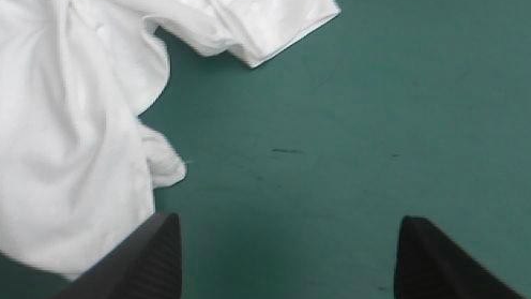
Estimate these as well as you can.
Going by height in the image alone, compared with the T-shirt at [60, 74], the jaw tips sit lower.
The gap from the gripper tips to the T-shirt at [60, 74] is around 10 inches.
